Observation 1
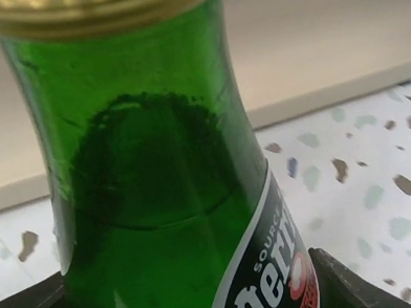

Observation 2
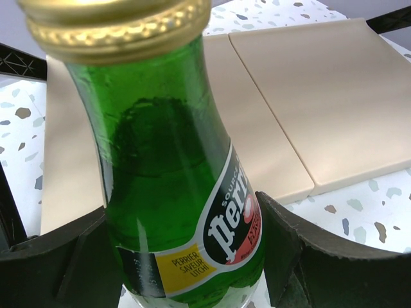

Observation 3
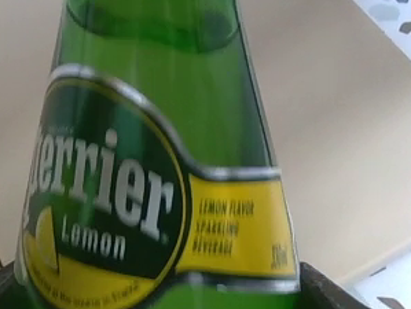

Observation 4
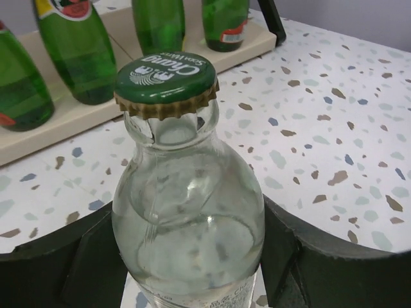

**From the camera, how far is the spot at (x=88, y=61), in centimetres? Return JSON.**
{"value_cm": 27.3}

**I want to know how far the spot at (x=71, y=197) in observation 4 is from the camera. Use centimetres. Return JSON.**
{"value_cm": 26.7}

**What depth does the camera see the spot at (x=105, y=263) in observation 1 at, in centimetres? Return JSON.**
{"value_cm": 6.5}

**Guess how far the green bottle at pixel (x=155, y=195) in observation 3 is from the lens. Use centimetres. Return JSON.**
{"value_cm": 8.2}

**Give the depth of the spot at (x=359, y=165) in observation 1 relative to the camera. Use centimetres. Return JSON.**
{"value_cm": 28.1}

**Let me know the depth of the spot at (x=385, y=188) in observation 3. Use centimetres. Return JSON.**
{"value_cm": 24.5}

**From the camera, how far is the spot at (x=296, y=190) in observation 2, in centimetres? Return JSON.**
{"value_cm": 22.3}

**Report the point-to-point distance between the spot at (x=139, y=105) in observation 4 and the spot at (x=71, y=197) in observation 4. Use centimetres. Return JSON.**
{"value_cm": 24.5}

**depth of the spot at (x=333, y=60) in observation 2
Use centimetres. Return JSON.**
{"value_cm": 33.2}

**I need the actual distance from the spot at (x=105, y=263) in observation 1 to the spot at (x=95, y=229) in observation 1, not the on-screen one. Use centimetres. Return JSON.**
{"value_cm": 0.6}

